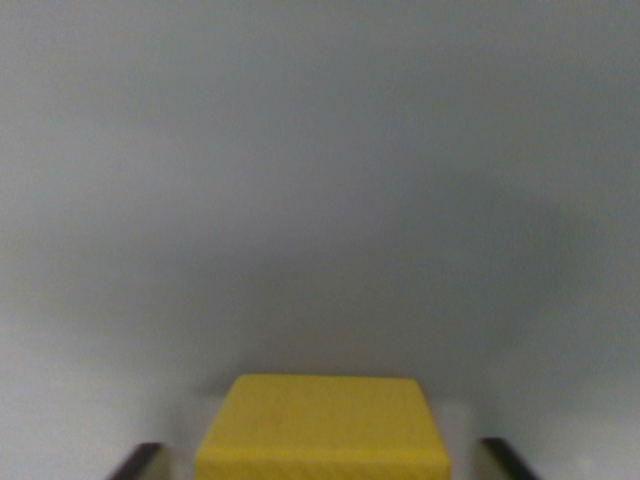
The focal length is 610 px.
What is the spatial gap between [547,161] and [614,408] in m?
0.06

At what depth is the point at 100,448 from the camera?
14.6 cm

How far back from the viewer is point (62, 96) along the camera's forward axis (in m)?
0.14

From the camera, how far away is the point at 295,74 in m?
0.14

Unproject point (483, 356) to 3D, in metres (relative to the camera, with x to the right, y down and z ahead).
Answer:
(0.037, 0.026, 0.142)

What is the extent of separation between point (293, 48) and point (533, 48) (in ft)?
0.17

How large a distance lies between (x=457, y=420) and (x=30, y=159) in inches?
4.52

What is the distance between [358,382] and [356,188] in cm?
4.4

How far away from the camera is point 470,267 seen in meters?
0.14

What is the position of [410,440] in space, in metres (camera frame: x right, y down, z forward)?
(0.015, 0.035, 0.110)

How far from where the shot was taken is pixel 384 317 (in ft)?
0.47

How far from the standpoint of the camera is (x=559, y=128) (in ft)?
0.45

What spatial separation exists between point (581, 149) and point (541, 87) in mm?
16

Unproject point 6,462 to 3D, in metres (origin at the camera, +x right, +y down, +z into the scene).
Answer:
(-0.076, 0.051, 0.147)

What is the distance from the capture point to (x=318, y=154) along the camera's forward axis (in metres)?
0.14

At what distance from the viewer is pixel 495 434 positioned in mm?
144

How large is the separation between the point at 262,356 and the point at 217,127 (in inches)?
2.12

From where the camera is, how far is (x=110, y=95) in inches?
5.42
